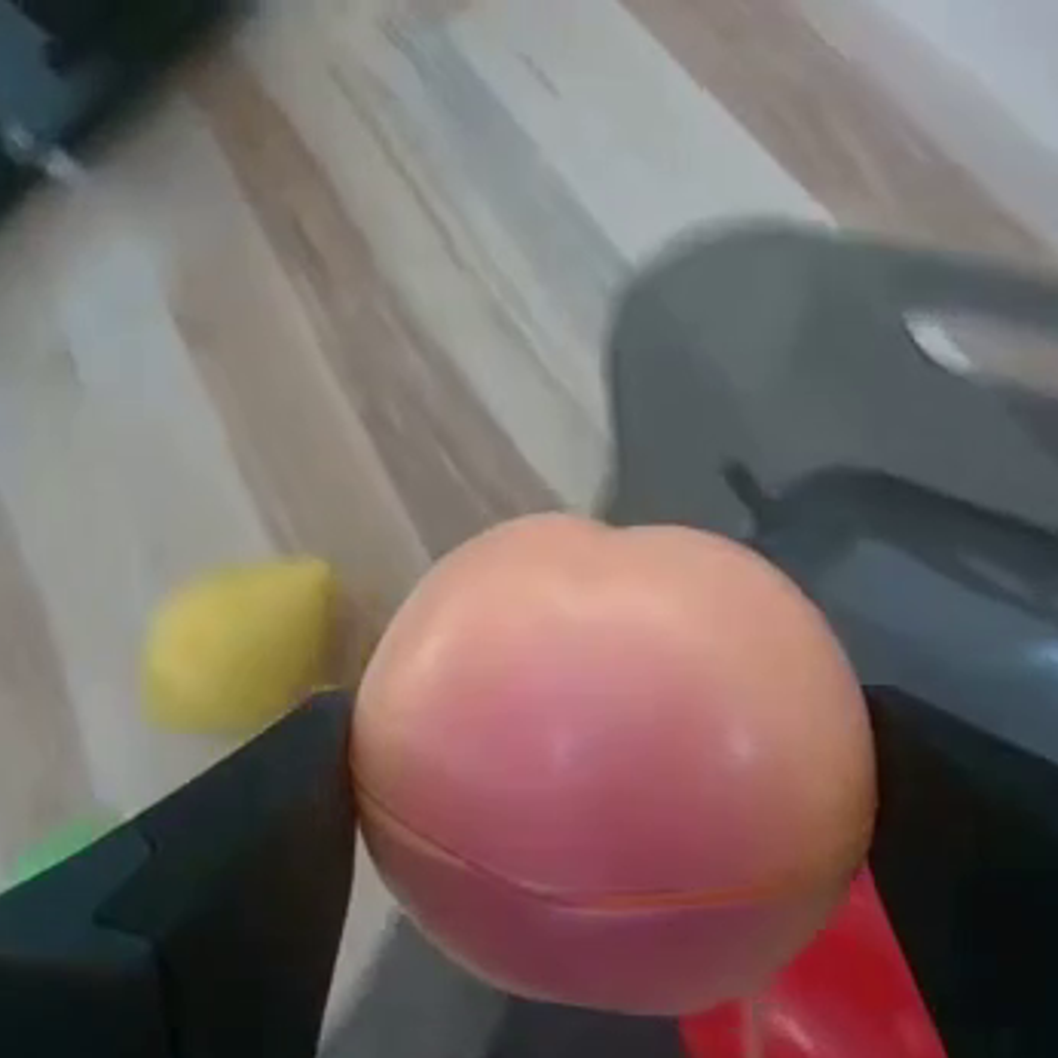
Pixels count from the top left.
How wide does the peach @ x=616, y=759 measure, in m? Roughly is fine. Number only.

0.05

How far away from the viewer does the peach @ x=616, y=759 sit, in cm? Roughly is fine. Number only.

8

